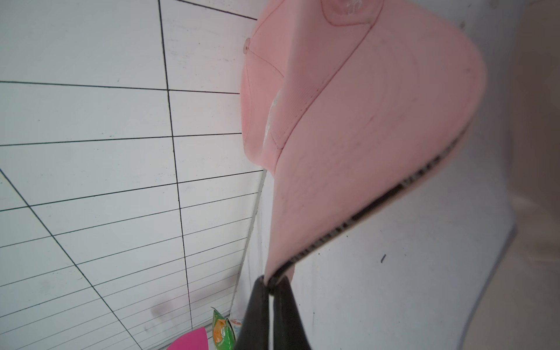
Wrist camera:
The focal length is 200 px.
> In the actual world, pixel 382,307 is how far from pixel 106,242? Give it in mm.
About 387 mm
> How far back from the lens is pixel 140,293? Give it in mm.
About 440 mm
> Checking: how far is pixel 98,82 from my camera right now? Give it in mm.
About 187 mm
> So how far away from us is pixel 448,191 in this picture? Give it in mm.
About 116 mm
